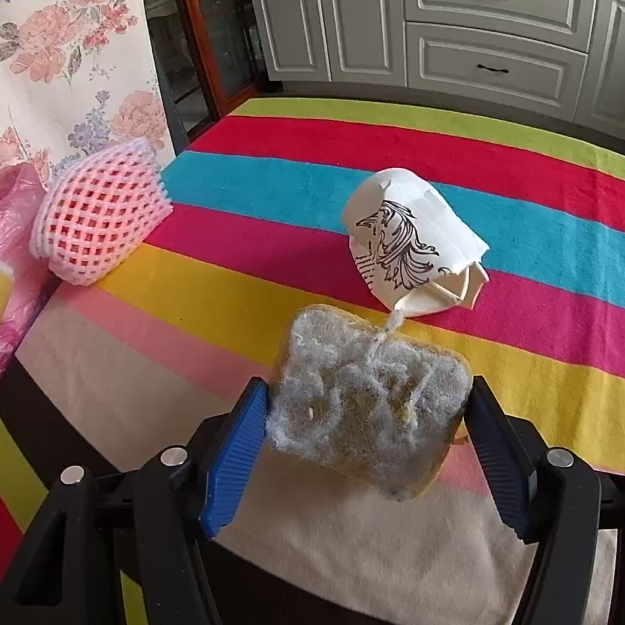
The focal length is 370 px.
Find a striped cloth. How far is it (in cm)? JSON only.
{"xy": [604, 269], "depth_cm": 18.3}
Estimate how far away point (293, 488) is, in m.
0.13
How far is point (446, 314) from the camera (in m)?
0.18
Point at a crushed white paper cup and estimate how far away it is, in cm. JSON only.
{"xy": [416, 242], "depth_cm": 13.1}
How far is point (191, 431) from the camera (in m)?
0.15
